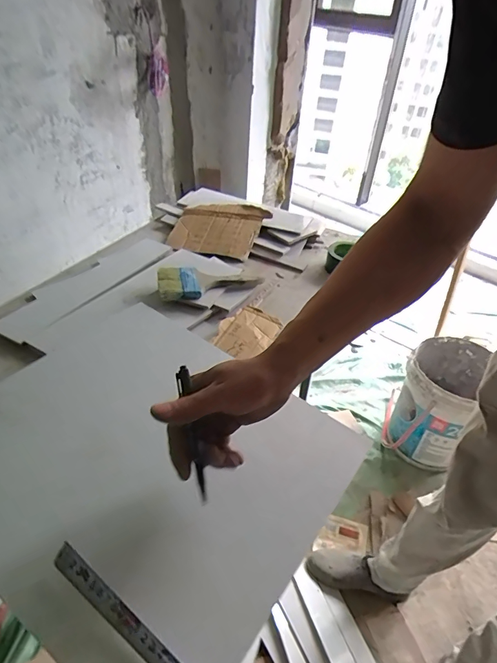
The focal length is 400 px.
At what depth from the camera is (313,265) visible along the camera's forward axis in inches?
37.73

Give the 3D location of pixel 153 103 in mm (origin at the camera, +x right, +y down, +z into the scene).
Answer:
(-289, -694, 1294)

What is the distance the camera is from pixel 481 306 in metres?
2.28

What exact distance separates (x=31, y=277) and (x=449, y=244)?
112.8 cm

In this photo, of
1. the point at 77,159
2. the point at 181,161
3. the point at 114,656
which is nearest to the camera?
the point at 114,656

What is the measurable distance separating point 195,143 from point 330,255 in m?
0.82

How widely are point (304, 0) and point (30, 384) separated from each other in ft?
4.81

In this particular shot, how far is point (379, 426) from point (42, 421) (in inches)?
49.87

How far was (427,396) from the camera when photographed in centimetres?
118.9

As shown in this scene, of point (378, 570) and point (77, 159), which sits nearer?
point (378, 570)

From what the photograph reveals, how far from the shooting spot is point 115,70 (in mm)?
1232

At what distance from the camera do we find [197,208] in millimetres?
1075

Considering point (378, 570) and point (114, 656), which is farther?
point (378, 570)

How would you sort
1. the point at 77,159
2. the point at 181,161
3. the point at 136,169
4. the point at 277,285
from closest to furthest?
the point at 277,285, the point at 77,159, the point at 136,169, the point at 181,161

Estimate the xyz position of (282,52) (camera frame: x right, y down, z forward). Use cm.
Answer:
(11.6, -92.2, 139.7)

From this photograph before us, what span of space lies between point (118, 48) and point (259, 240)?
752 millimetres

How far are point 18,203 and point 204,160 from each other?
2.192 ft

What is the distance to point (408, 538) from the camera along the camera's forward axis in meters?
0.93

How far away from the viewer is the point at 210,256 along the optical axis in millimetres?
925

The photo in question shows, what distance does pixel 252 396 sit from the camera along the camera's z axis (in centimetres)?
40.9

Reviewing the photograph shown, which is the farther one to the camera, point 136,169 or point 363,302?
point 136,169

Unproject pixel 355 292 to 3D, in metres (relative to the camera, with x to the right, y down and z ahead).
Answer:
(0.118, -0.043, 0.445)

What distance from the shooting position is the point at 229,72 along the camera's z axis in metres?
1.46
